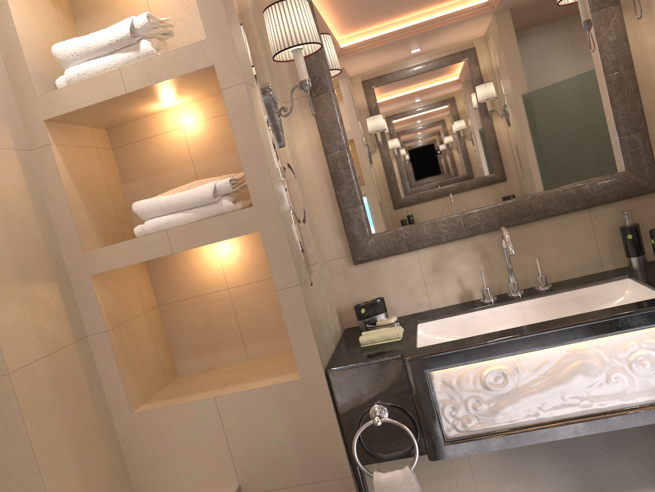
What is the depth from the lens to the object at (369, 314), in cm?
215.4
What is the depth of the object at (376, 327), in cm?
206.1
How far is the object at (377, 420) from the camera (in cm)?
174.9
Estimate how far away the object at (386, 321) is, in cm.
204.8
